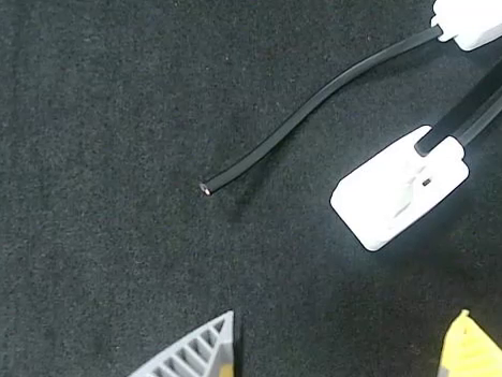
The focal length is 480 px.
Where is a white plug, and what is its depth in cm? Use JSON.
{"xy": [399, 184], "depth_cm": 16.7}
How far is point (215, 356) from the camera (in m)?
0.109
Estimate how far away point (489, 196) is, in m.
0.196
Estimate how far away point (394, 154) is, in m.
0.169
